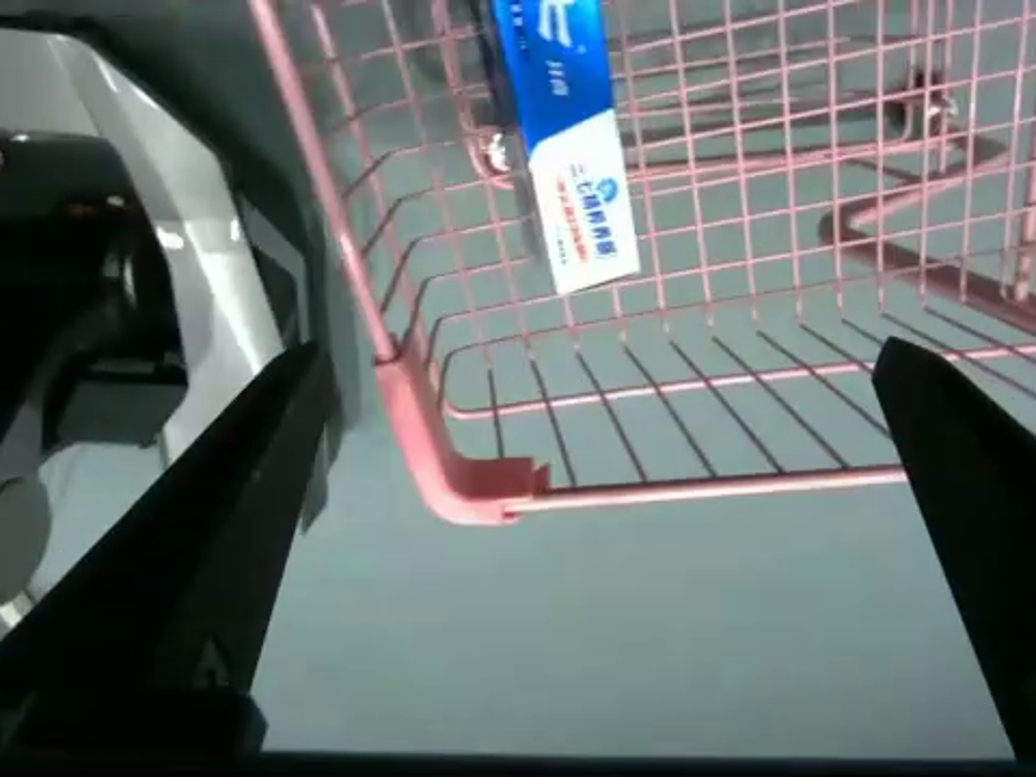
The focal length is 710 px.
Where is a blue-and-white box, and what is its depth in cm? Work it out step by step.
Pixel: (564, 130)
Edges: (522, 148), (618, 129)
Apparent span = √((618 − 522)² + (148 − 129)²) = 98 px
True span ≈ 3.9 cm
Depth = focal length × true span ÷ apparent span = 710 × 3.9 ÷ 98 = 28.3 cm
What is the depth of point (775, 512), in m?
1.188
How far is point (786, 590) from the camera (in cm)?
129.0
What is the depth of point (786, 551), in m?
1.239
